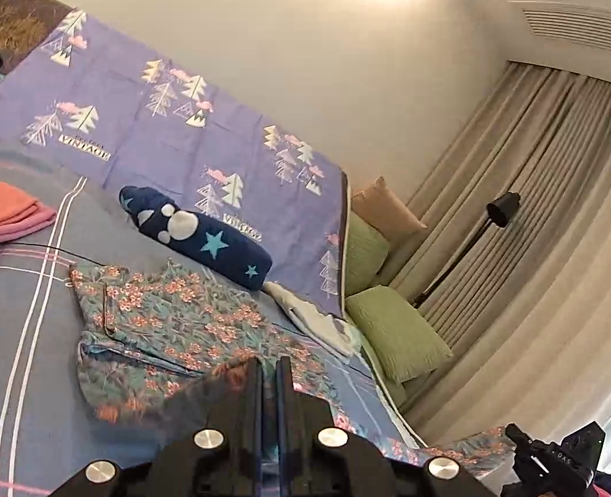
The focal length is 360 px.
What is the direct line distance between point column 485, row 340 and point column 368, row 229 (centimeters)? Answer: 79.1 cm
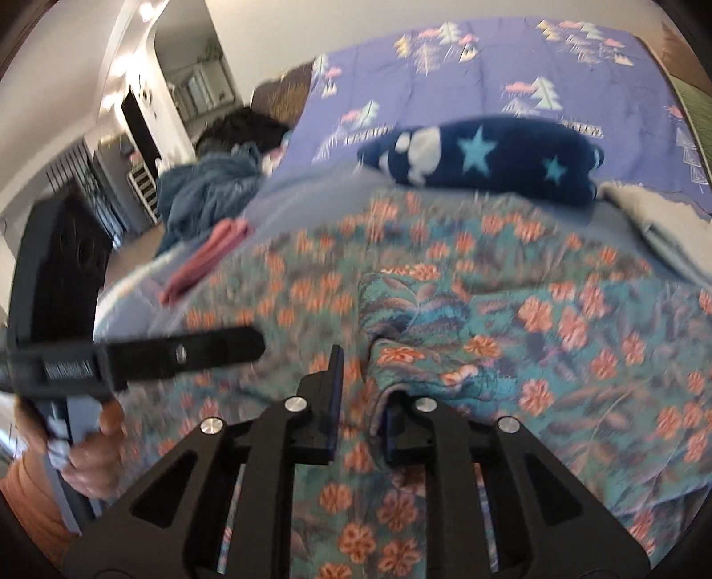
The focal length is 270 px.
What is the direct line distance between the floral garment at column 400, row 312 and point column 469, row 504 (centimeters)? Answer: 9.6 cm
